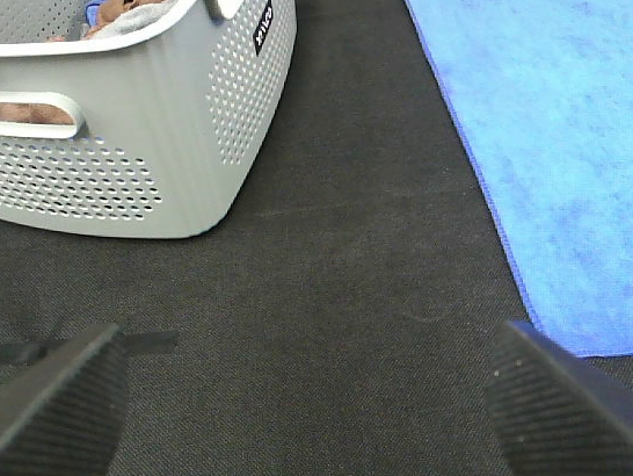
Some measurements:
The range from the camera to the towel at <566, 122> is 51 cm.
Measured in 3D, the distance from point <180, 379> to point <482, 182> is 28 cm.
The distance between the lens and point <517, 34> is 60 cm.
The scene depth at point <632, 402> is 9 cm.
From the viewpoint, point <324, 197> is farther than point <410, 318> by approximately 8 cm.
The scene depth at point <482, 182> is 48 cm.
